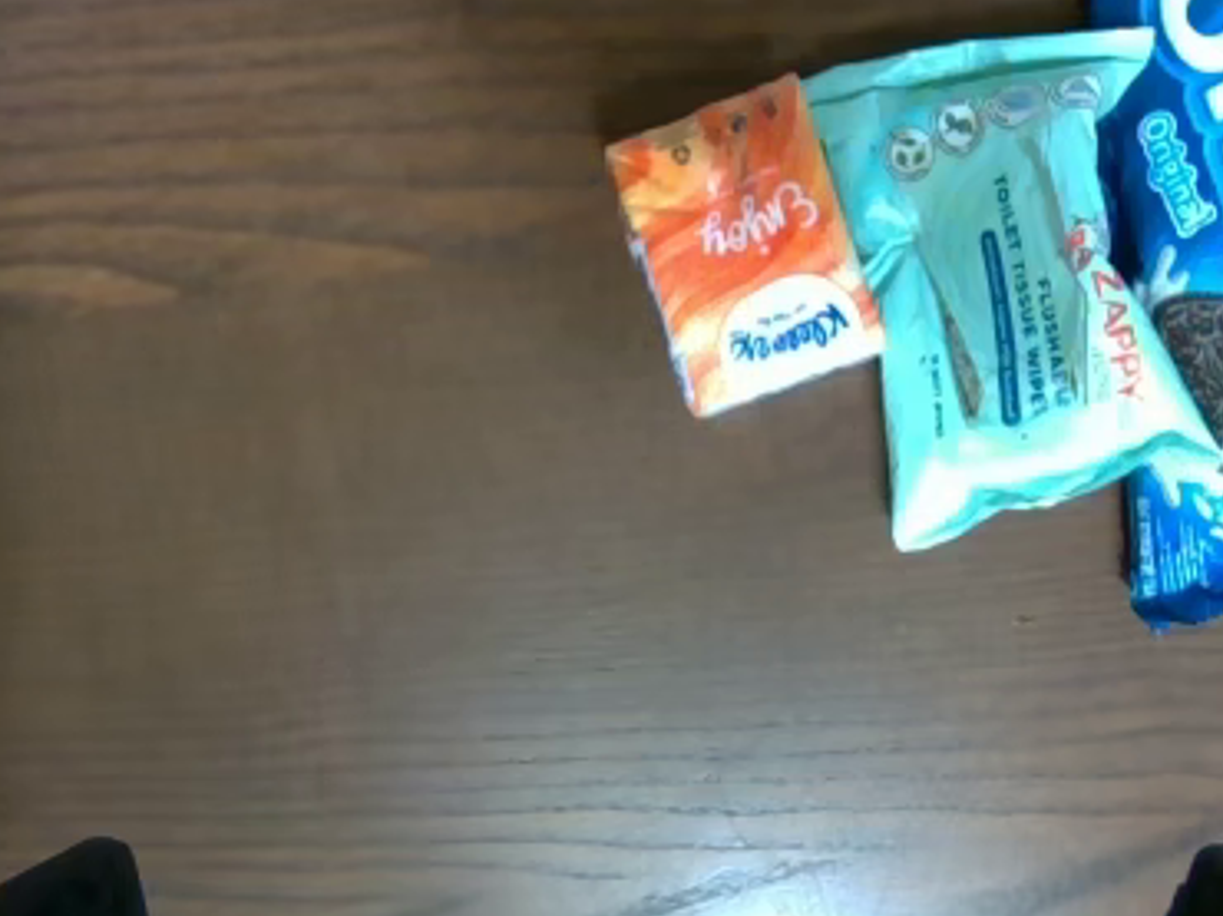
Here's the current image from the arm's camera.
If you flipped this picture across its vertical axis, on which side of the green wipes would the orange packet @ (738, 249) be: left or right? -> right
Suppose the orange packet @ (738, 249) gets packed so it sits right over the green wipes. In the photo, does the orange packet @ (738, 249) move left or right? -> right
